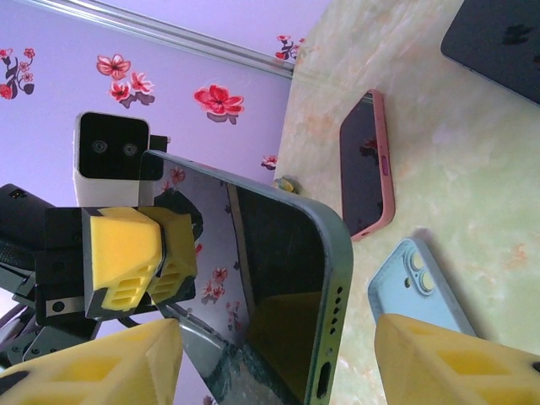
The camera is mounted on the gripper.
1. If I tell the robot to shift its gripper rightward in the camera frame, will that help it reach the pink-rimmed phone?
yes
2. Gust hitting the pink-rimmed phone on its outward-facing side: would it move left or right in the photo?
left
